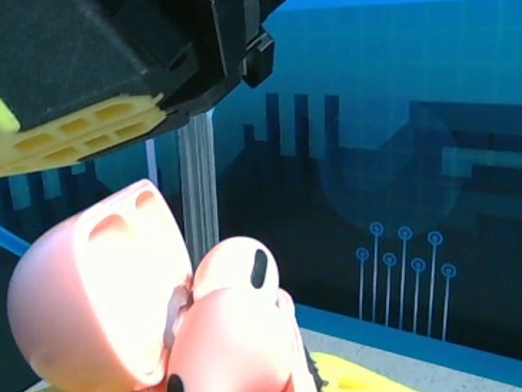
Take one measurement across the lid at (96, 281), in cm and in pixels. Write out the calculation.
True size ≈ 2.1 cm
Endpoints: (64, 222), (152, 386)
Size in pixels = √((152 − 64)² + (386 − 222)²) = 186 px
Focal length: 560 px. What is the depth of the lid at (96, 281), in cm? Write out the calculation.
Depth = focal length × true size ÷ size in pixels = 560 × 2.1 ÷ 186 = 6.3 cm
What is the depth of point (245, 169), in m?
0.810
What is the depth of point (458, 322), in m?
0.686
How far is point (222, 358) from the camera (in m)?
0.062
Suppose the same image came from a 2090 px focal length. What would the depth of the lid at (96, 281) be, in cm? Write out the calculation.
Depth = focal length × true size ÷ size in pixels = 2090 × 2.1 ÷ 186 = 23.6 cm
